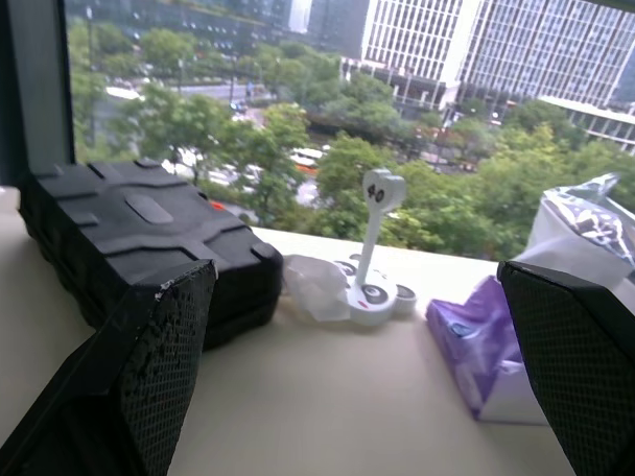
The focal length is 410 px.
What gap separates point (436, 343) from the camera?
1.222 feet

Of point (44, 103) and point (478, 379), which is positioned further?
point (44, 103)

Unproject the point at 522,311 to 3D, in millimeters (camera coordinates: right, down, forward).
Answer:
(46, 17, 91)

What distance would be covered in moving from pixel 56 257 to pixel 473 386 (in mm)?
345

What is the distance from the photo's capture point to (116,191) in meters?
0.377

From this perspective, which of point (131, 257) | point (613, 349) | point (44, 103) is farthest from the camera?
point (44, 103)

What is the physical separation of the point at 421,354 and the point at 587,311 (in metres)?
0.305

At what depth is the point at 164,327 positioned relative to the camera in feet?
0.230

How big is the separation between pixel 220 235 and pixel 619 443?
31.7 cm

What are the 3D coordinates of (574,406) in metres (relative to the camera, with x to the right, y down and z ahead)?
(0.045, 0.030, 0.071)

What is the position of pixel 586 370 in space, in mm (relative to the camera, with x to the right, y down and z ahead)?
(45, 22, 68)

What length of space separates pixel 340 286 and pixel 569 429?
0.308 metres

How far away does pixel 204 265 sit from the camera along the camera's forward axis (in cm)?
9.5

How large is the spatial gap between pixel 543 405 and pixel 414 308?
333mm

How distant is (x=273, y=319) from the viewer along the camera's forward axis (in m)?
0.366

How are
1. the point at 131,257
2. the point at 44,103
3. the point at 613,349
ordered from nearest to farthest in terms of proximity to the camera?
the point at 613,349, the point at 131,257, the point at 44,103

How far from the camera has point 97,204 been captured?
1.146 feet

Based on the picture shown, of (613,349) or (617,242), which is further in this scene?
(617,242)

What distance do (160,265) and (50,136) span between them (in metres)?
0.482

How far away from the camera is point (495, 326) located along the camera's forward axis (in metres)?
0.319

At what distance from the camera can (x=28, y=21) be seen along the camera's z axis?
57.6 cm

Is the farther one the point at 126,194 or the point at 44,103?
the point at 44,103

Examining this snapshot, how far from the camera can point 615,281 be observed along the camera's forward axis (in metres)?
0.326
